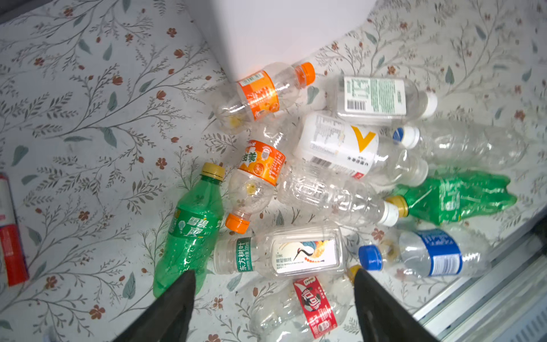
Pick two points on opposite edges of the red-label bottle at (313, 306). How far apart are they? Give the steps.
Physical size ≈ 3.1 cm
Opposite edges: (303, 310), (328, 301)
Apparent size = √((328 - 303)² + (310 - 301)²) = 27 px
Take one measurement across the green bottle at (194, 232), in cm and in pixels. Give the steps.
Physical size ≈ 5.6 cm
Opposite edges: (171, 225), (216, 240)
Apparent size = √((216 - 171)² + (240 - 225)²) = 47 px
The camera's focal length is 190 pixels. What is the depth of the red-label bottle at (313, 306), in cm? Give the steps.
Distance from the camera = focal length · physical size / apparent size = 190 · 3.1 / 27 = 21.8 cm
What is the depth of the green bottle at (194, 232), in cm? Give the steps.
Distance from the camera = focal length · physical size / apparent size = 190 · 5.6 / 47 = 22.6 cm
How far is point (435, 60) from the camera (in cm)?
34.5
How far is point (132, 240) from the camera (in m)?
0.279
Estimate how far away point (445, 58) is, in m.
0.346
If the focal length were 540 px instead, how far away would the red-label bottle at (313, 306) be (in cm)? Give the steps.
Distance from the camera = focal length · physical size / apparent size = 540 · 3.1 / 27 = 62.0 cm
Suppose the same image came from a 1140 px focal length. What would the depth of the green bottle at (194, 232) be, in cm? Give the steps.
Distance from the camera = focal length · physical size / apparent size = 1140 · 5.6 / 47 = 135.8 cm
